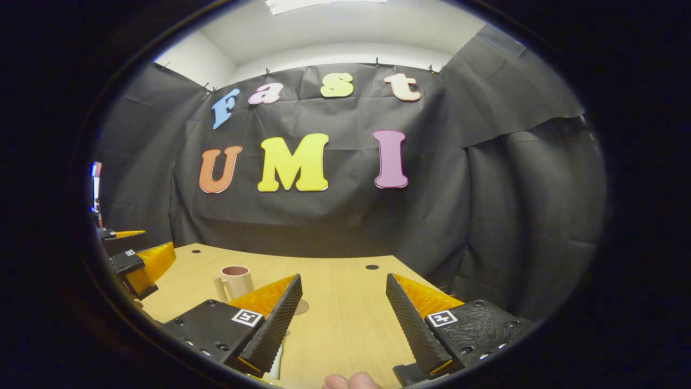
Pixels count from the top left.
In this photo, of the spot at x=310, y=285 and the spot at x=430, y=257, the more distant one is the spot at x=430, y=257.
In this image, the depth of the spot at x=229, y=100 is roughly 32.4 inches.
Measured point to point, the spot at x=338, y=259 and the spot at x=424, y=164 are 24.2 inches apart.
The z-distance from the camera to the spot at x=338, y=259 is 27.5 inches.
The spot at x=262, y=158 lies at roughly 29.7 inches from the camera.
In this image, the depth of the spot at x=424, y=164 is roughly 28.5 inches.
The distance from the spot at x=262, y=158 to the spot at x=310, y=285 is 26.6 inches.
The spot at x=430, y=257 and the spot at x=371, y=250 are 11.2 inches apart.
